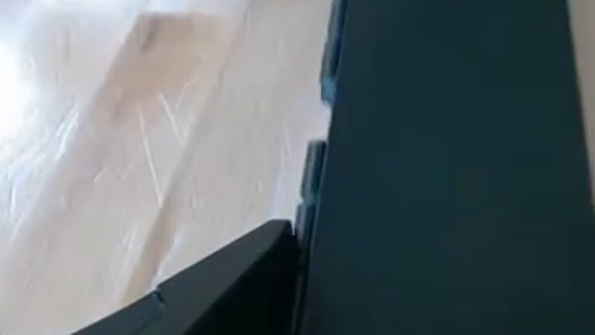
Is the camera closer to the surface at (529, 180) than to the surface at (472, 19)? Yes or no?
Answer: yes
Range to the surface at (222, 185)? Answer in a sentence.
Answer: The image puts the surface at (222, 185) at a depth of 0.174 m.
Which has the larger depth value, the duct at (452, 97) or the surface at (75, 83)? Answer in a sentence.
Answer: In this photo, of the duct at (452, 97) and the surface at (75, 83), the more distant one is the surface at (75, 83).
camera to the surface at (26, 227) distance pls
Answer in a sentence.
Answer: The range from the camera to the surface at (26, 227) is 0.186 m.
